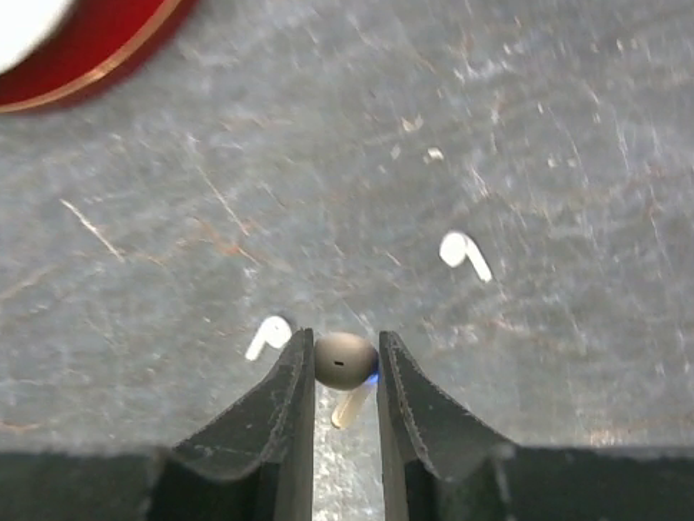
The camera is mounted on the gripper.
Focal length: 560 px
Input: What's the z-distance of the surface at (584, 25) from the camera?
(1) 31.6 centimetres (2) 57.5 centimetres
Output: 1
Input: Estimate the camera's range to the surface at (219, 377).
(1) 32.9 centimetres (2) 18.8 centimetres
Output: 1
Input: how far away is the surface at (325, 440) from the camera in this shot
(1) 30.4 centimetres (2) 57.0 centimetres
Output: 1
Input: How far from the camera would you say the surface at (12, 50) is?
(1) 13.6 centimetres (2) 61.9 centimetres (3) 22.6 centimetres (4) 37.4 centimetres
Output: 4
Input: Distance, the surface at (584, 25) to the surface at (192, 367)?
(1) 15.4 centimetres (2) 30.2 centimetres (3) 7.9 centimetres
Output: 2
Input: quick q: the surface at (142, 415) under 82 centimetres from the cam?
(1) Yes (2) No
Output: 1
